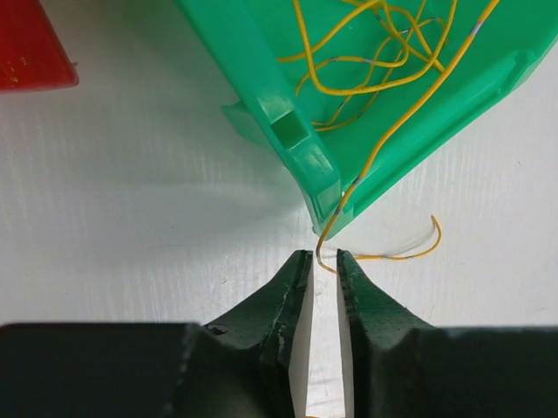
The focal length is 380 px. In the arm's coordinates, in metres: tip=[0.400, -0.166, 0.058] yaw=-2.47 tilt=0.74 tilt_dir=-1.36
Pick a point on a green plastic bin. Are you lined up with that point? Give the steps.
Green plastic bin: at (245, 28)
Going straight down, the gripper lands at: (286, 231)
Gap right in the picture ≈ -0.032 m
Gap up in the picture ≈ 0.075 m
Picture right, in the arm's axes = (cos(yaw), sin(yaw)) = (cos(-2.47), sin(-2.47)) = (-0.783, -0.622)
Picture up, in the arm's axes = (-sin(yaw), cos(yaw)) = (0.622, -0.783)
Move = gap right * picture right + gap up * picture up = -0.032 * (-0.783, -0.622) + 0.075 * (0.622, -0.783) = (0.072, -0.039) m
Target = tip + move = (0.400, -0.166) + (0.072, -0.039) = (0.472, -0.205) m
Length of the move = sqrt(0.072^2 + (-0.039)^2) = 0.082 m
Lined up (within 0.02 m)? 0.082 >= 0.02, so no
